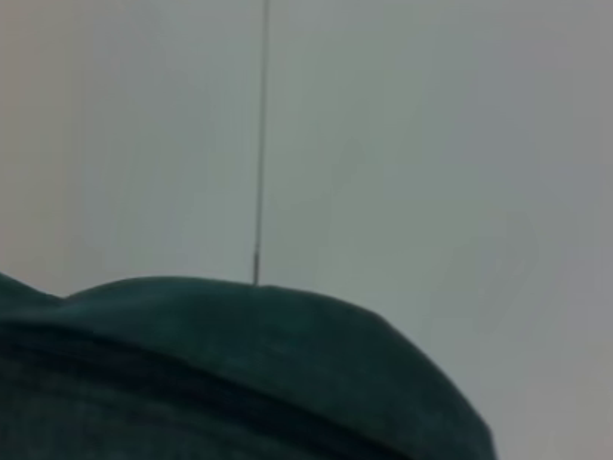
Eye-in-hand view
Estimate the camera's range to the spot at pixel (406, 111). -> ~55.7 centimetres
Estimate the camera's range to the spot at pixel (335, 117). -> ~60.6 centimetres
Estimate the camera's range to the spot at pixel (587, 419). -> ~46.4 centimetres
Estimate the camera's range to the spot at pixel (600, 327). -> ~44.9 centimetres
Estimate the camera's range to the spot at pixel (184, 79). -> ~77.0 centimetres
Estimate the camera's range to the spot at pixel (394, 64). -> ~56.0 centimetres
